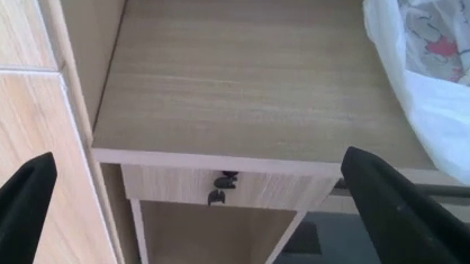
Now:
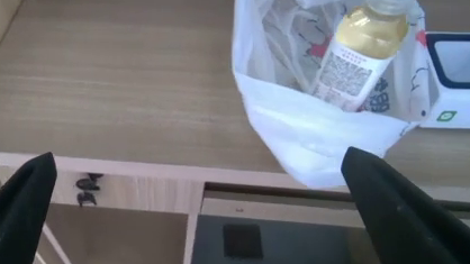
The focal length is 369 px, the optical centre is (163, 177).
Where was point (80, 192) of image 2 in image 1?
[213, 191]
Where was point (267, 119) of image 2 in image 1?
[434, 117]
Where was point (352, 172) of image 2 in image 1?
on the gripper
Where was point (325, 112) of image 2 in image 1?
out of view
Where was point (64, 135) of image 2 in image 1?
[208, 134]
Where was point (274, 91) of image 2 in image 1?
[448, 89]
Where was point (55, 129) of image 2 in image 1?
[197, 128]
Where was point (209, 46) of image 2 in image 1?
[325, 44]
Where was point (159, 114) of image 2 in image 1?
[295, 112]
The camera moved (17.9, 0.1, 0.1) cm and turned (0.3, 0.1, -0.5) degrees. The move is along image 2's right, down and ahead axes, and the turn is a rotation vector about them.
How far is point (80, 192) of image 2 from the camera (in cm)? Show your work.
In image 1: (213, 191)
Lens distortion: small
With the camera's turn undone = (213, 191) rotated by (-0.3, -0.1, 0.5) degrees = (212, 193)
Disparity in x = 212 - 80 = 132 px
Pixels from centre = 212 - 163 = 49 px
Depth = (focal length × move right - pixels from centre × move ahead) / disparity = (369 × 17.9 - 49 × 0.1) / 132 = (6605.1 - 4.9) / 132 = 6600.2 / 132 = 50.0 cm
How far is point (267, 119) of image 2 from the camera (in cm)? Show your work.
In image 1: (434, 117)
Lens distortion: small
With the camera's turn undone = (434, 117) rotated by (-0.3, -0.1, 0.5) degrees = (433, 121)
Disparity in x = 433 - 267 = 166 px
Pixels from centre = 433 - 163 = 270 px
Depth = (focal length × move right - pixels from centre × move ahead) / disparity = (369 × 17.9 - 270 × 0.1) / 166 = (6605.1 - 27) / 166 = 6578.1 / 166 = 39.6 cm
